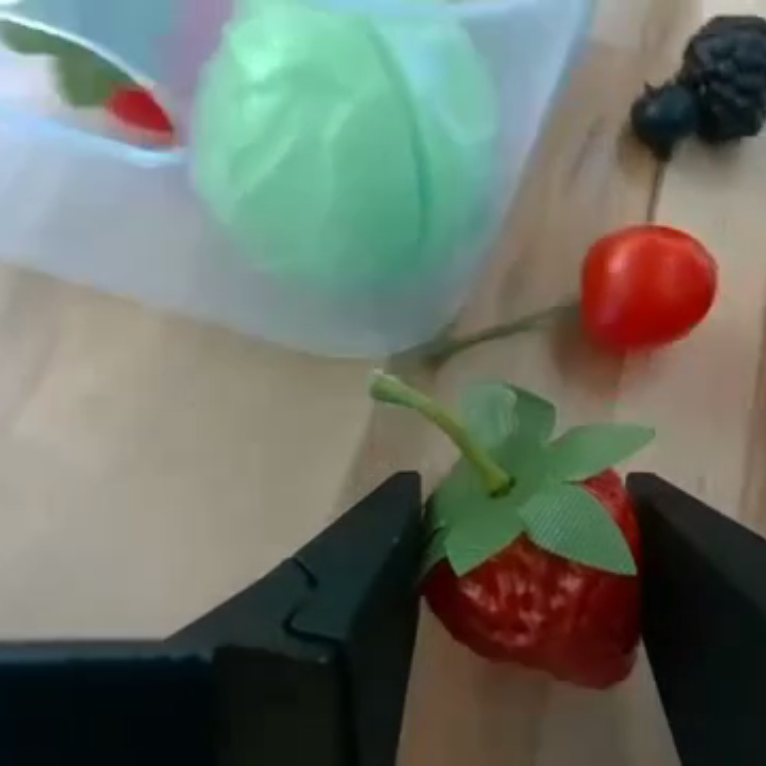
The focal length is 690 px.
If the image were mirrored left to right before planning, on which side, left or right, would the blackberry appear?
left
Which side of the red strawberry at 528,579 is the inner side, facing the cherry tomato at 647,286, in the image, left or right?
right
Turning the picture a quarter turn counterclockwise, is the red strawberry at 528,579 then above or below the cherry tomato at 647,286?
below
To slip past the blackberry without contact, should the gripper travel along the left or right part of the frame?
left
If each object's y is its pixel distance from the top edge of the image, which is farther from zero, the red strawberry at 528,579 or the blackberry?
the red strawberry
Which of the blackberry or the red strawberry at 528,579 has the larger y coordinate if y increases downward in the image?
the red strawberry
